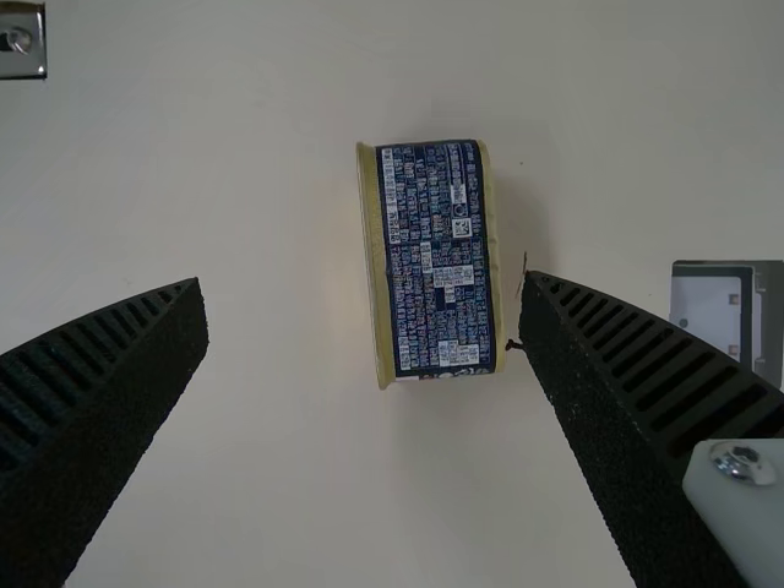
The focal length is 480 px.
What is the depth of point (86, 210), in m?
0.255
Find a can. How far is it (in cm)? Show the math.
Pixel: (436, 257)
Edges: (422, 143), (443, 374)
Size in the image = √((443 - 422)² + (374 - 143)²) = 232 px
Real size ≈ 9.2 cm
Distance = focal length × real size / size in the image = 480 × 9.2 / 232 = 19.0 cm
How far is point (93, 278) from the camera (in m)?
0.256
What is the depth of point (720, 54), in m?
0.226
